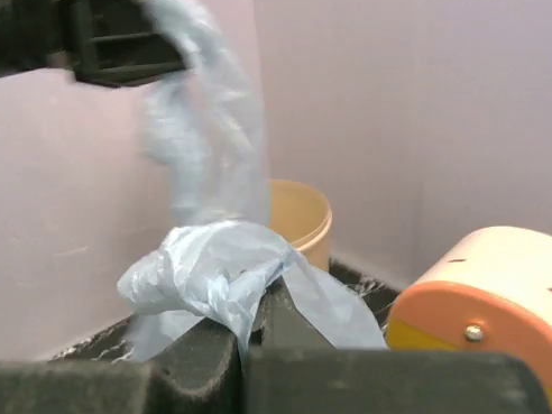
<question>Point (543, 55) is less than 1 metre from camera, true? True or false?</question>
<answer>true</answer>
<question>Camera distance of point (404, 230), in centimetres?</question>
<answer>89.7 centimetres</answer>
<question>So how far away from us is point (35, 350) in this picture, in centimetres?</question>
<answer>88.5 centimetres</answer>
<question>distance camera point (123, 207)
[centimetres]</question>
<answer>92.4 centimetres</answer>
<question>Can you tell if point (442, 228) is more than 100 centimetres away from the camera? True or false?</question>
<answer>false</answer>
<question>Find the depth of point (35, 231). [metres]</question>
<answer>0.825 metres</answer>
